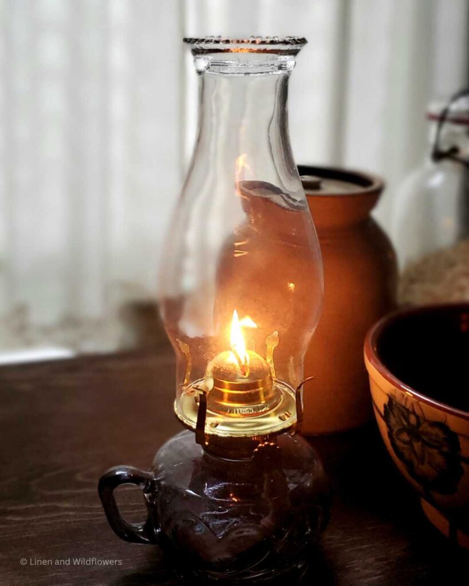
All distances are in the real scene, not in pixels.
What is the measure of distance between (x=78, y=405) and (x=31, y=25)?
48 cm

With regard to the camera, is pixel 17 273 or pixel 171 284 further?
pixel 17 273

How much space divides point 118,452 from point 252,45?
0.28 m

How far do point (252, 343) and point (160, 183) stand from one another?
0.52 meters

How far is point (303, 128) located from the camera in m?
0.94

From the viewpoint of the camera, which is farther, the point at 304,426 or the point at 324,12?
the point at 324,12

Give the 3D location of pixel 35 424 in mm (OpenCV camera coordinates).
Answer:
(-147, 97, 523)

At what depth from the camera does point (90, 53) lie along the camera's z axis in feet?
2.72

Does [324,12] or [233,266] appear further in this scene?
[324,12]

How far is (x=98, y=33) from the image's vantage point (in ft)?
2.70

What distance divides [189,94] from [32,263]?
0.95ft

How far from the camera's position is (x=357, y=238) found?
489 mm

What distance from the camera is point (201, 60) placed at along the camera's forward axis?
0.38 metres

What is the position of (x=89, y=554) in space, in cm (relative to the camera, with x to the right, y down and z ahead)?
(-8, 14, 39)

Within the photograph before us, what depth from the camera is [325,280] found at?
48cm

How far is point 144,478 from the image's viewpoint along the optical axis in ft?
1.22

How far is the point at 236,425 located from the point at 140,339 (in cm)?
64

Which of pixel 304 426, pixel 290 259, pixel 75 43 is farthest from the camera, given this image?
pixel 75 43

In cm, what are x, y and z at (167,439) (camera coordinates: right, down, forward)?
(-5, 10, 51)

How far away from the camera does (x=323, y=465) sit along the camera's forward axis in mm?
475

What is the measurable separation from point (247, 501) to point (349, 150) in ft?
2.30

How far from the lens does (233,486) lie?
364mm

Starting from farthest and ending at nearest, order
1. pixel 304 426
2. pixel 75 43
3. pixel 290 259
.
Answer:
1. pixel 75 43
2. pixel 304 426
3. pixel 290 259
